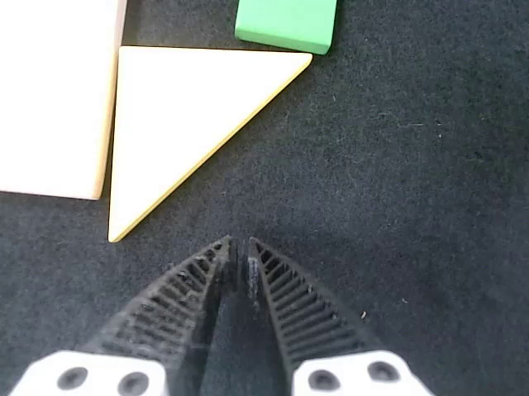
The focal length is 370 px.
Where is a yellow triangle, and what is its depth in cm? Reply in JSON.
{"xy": [178, 115], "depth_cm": 12.6}
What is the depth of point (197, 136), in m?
0.126
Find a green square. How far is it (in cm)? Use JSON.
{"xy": [285, 20], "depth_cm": 13.4}
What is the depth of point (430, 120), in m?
0.134
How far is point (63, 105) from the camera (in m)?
0.133
